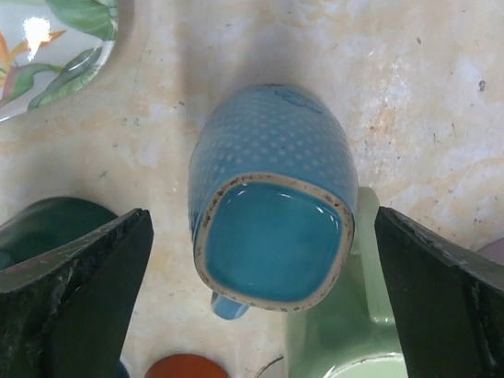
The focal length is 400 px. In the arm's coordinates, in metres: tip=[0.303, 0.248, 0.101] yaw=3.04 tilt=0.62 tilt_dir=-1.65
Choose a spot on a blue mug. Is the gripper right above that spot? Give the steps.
Blue mug: pixel (271, 166)
Going straight down, the gripper lands at: (262, 214)
Gap right in the picture ≈ 0.004 m
Gap up in the picture ≈ 0.023 m
Picture right, in the arm's axes = (cos(yaw), sin(yaw)) = (cos(3.04), sin(3.04)) = (-0.995, 0.101)
Picture up, in the arm's axes = (-sin(yaw), cos(yaw)) = (-0.101, -0.995)
Move = gap right × picture right + gap up × picture up = 0.004 × (-0.995, 0.101) + 0.023 × (-0.101, -0.995) = (-0.006, -0.022) m
Goal = tip + move = (0.303, 0.248) + (-0.006, -0.022) = (0.297, 0.226) m
Length of the move = √((-0.006)² + (-0.022)²) = 0.023 m
Lined up (within 0.02 m)? 0.023 ≥ 0.02, so no
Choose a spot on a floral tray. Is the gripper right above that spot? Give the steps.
Floral tray: pixel (1, 19)
Going straight down, the gripper lands at: (262, 214)
Gap right in the picture ≈ -0.137 m
Gap up in the picture ≈ 0.075 m
Picture right, in the arm's axes = (cos(yaw), sin(yaw)) = (cos(3.04), sin(3.04)) = (-0.995, 0.101)
Picture up, in the arm's axes = (-sin(yaw), cos(yaw)) = (-0.101, -0.995)
Move = gap right × picture right + gap up × picture up = -0.137 × (-0.995, 0.101) + 0.075 × (-0.101, -0.995) = (0.129, -0.088) m
Goal = tip + move = (0.303, 0.248) + (0.129, -0.088) = (0.432, 0.160) m
Length of the move = √(0.129² + (-0.088)²) = 0.156 m
Lined up (within 0.02 m)? 0.156 ≥ 0.02, so no
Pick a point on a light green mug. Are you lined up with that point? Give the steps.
Light green mug: pixel (342, 341)
Going straight down, the gripper lands at: (262, 214)
Gap right in the picture ≈ 0.034 m
Gap up in the picture ≈ -0.062 m
Picture right, in the arm's axes = (cos(yaw), sin(yaw)) = (cos(3.04), sin(3.04)) = (-0.995, 0.101)
Picture up, in the arm's axes = (-sin(yaw), cos(yaw)) = (-0.101, -0.995)
Move = gap right × picture right + gap up × picture up = 0.034 × (-0.995, 0.101) + (-0.062) × (-0.101, -0.995) = (-0.028, 0.065) m
Goal = tip + move = (0.303, 0.248) + (-0.028, 0.065) = (0.275, 0.313) m
Length of the move = √((-0.028)² + 0.065²) = 0.071 m
Lined up (within 0.02 m)? 0.071 ≥ 0.02, so no
